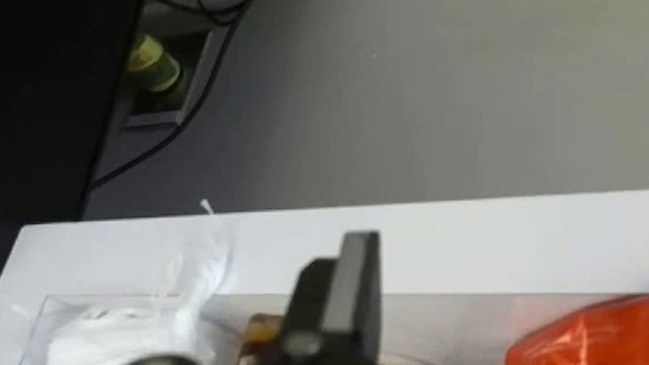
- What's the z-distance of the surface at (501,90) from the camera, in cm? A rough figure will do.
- 61cm
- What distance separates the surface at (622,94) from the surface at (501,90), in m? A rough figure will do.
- 0.10m
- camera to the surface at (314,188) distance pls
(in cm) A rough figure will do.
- 67cm
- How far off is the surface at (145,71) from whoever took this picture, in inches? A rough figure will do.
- 32in
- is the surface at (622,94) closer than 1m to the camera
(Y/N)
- Y
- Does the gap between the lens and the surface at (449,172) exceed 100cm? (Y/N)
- N
